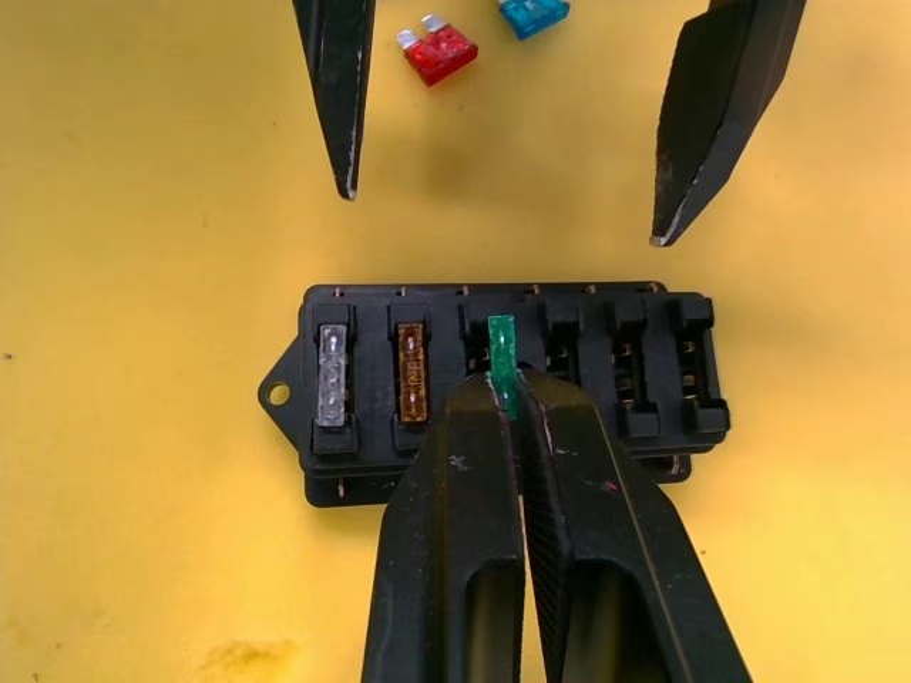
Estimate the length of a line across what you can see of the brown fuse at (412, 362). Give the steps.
Real span ≈ 2.1 cm
Opposite edges: (411, 323), (414, 423)
Apparent span = √((414 - 411)² + (423 - 323)²) = 100 px
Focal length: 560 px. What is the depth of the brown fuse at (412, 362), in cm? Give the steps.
Distance = focal length · real span / apparent span = 560 · 2.1 / 100 = 11.8 cm
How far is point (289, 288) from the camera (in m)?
0.14
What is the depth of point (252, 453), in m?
0.13
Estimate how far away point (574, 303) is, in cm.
12.3
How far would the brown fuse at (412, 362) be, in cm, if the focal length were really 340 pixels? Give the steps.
Distance = focal length · real span / apparent span = 340 · 2.1 / 100 = 7.1 cm
